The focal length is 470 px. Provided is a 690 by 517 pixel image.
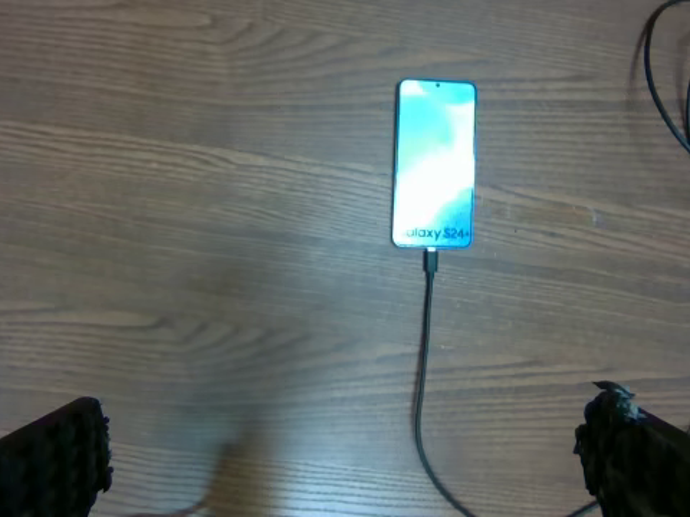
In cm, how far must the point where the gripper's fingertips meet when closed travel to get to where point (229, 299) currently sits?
35.2

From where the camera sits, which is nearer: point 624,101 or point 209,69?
point 209,69

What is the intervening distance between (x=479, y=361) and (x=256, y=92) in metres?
0.332

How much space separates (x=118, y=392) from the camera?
1.384 feet

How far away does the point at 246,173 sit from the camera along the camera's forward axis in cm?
43.2

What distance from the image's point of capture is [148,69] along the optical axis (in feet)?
1.390

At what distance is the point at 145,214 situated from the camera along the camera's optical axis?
424 mm

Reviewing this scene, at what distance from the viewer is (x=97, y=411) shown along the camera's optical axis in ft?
0.298

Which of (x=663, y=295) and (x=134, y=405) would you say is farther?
(x=663, y=295)

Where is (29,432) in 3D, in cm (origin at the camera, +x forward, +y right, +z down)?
(7.2, -5.0, 2.8)

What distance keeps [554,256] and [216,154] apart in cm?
33.8

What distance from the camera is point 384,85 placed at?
0.444 m

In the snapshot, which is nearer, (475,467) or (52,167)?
(52,167)

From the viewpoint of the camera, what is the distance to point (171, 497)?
427 mm

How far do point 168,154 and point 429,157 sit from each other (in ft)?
0.793

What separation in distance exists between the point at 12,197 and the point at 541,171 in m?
0.497

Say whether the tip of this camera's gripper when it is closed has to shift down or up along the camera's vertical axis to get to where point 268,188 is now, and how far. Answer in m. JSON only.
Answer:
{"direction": "up", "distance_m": 0.099}

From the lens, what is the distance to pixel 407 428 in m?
0.447

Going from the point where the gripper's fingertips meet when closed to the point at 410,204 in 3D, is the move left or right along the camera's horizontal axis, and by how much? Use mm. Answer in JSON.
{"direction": "right", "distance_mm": 65}

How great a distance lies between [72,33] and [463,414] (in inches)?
20.12

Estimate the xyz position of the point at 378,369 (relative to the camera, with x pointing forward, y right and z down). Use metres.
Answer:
(0.444, 0.032, 0.106)

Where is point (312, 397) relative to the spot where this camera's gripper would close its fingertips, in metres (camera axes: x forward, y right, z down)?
(0.344, -0.027, 0.097)

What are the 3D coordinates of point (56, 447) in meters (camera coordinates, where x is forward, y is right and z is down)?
(0.076, -0.048, 0.032)

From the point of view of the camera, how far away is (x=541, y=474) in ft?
1.509

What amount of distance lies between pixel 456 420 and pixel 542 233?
0.655 feet
